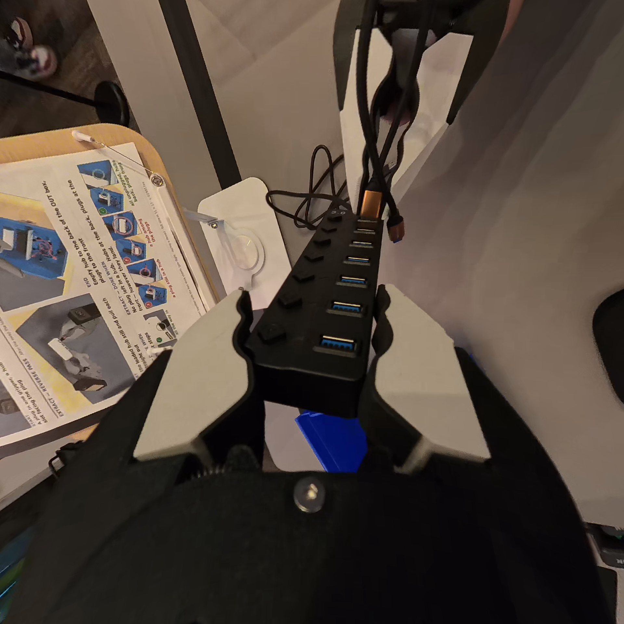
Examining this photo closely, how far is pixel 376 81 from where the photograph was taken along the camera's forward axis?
15.9 cm

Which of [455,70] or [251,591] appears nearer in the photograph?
[251,591]

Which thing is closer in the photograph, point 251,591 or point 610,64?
point 251,591

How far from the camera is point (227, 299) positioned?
4.49 inches

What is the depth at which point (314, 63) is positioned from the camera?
35.1cm

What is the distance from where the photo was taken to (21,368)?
294mm

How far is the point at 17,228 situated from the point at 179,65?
0.357 meters

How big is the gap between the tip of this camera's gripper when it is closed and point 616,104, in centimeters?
38.3

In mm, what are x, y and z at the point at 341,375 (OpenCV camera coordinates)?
(9, 20, 81)

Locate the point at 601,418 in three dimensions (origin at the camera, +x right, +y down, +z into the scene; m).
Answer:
(0.403, 0.149, 0.364)

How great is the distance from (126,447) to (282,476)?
0.038 m

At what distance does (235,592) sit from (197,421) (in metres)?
0.035

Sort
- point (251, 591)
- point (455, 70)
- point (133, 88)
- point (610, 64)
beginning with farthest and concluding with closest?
point (133, 88) → point (610, 64) → point (455, 70) → point (251, 591)

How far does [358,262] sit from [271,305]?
0.056 metres

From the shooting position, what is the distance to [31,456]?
270.2 centimetres

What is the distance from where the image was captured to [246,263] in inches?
19.44

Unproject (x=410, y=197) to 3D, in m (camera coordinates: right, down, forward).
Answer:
(0.136, -0.159, 0.362)

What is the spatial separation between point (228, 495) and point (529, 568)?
1.98 inches

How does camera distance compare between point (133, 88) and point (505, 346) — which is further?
point (133, 88)

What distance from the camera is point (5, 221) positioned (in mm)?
271

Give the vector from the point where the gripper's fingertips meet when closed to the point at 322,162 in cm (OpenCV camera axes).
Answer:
(1.5, -21.2, 24.9)

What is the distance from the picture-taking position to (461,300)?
0.382 metres

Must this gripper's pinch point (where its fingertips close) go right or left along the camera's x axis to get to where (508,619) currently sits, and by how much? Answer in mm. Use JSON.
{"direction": "right", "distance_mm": 27}

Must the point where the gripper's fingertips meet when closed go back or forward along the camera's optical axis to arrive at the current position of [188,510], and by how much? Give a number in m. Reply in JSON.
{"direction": "back", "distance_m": 0.096}

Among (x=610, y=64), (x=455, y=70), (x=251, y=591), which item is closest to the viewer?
(x=251, y=591)

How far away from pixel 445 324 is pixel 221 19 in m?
0.552

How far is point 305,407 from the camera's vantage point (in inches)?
3.61
